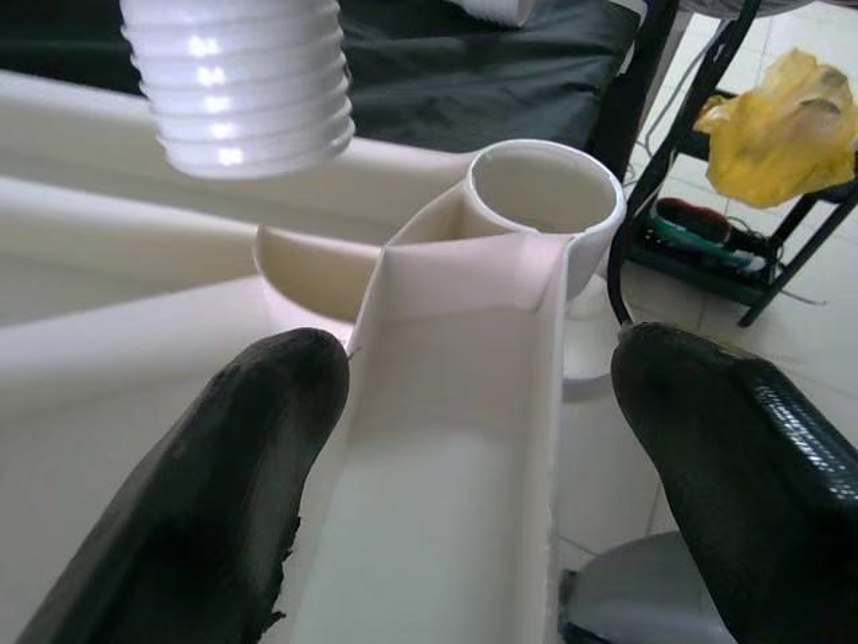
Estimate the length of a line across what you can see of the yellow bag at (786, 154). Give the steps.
Real size ~ 17.0 cm
Opposite edges: (762, 82), (800, 194)
Apparent size = sqrt((800 - 762)**2 + (194 - 82)**2) = 118 px
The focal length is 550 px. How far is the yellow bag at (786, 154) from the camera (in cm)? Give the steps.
Depth = focal length * real size / apparent size = 550 * 17.0 / 118 = 79.2 cm
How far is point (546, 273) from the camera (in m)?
0.196
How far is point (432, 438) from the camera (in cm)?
17.0
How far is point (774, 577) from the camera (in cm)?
6.2
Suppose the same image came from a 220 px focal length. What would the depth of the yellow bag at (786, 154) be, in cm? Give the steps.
Depth = focal length * real size / apparent size = 220 * 17.0 / 118 = 31.7 cm
